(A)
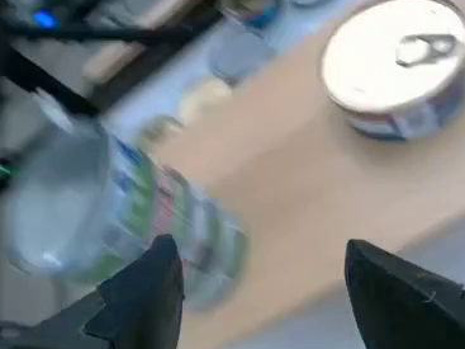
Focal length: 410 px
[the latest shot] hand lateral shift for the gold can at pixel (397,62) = 86 mm right
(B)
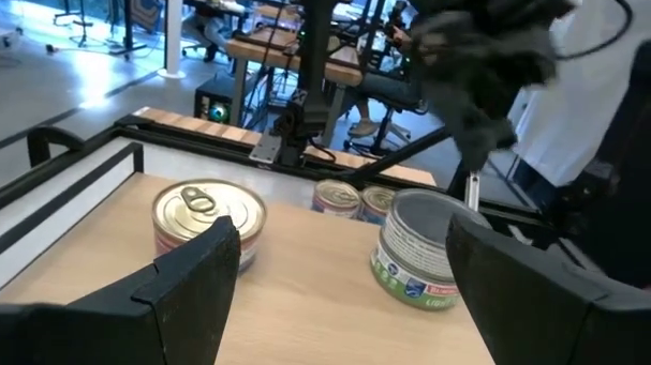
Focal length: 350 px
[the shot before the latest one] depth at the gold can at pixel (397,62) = 235 mm
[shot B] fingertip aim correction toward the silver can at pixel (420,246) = 71 mm right, 82 mm down
